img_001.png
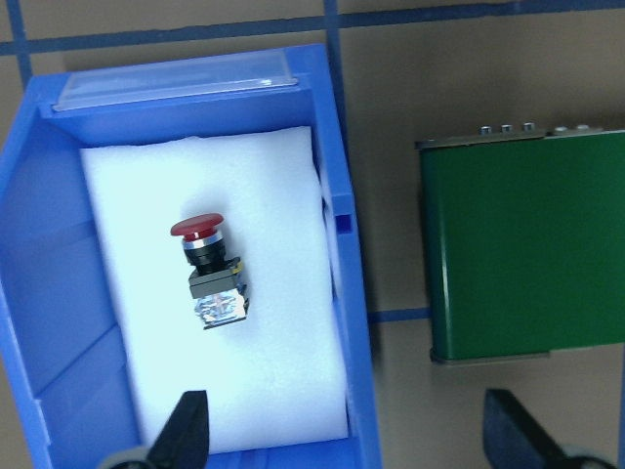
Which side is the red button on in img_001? left
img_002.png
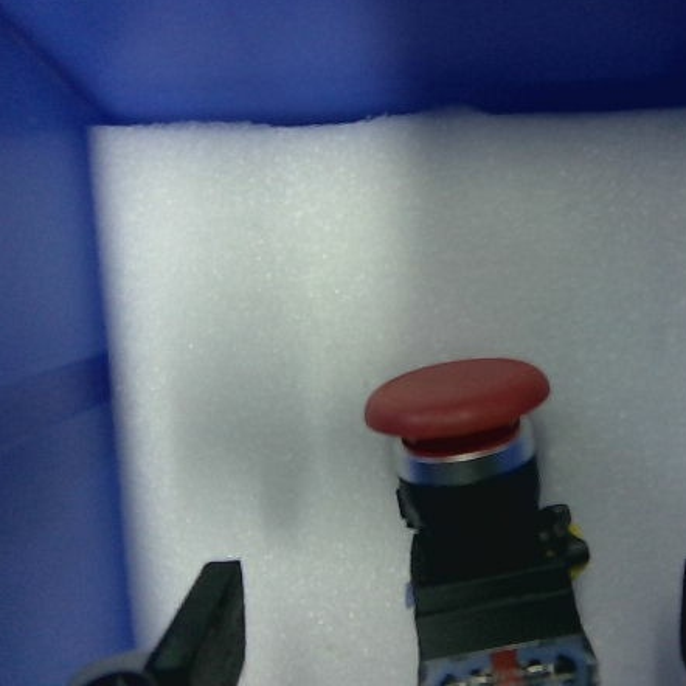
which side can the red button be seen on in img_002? right
